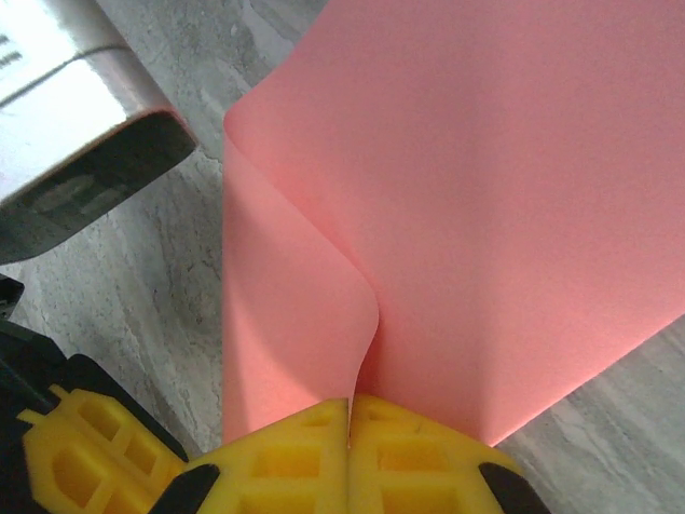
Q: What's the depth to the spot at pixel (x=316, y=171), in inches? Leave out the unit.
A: 4.0
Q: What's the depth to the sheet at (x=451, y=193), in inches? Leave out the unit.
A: 3.3
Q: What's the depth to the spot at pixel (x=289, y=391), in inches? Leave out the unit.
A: 4.0
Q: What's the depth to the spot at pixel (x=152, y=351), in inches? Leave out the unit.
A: 5.2
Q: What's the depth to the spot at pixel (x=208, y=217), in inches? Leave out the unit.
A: 4.8
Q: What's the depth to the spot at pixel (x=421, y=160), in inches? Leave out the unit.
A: 3.5
